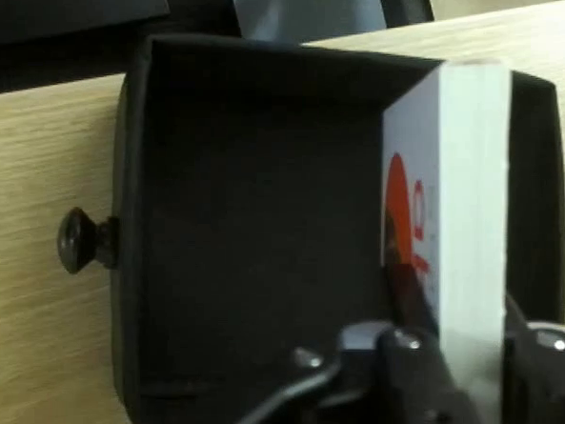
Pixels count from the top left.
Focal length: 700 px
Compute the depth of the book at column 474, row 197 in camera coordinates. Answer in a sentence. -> Looking through the camera, the book at column 474, row 197 is about 5.2 in away.
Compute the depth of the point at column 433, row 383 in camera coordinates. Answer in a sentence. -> Looking through the camera, the point at column 433, row 383 is about 4.2 in away.
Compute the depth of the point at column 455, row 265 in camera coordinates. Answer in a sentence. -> Looking through the camera, the point at column 455, row 265 is about 5.3 in away.
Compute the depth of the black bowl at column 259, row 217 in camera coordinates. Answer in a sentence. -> Looking through the camera, the black bowl at column 259, row 217 is about 11.8 in away.
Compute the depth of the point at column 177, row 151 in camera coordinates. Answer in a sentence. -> Looking through the camera, the point at column 177, row 151 is about 11.6 in away.
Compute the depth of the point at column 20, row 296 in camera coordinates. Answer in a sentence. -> Looking through the camera, the point at column 20, row 296 is about 10.9 in away.
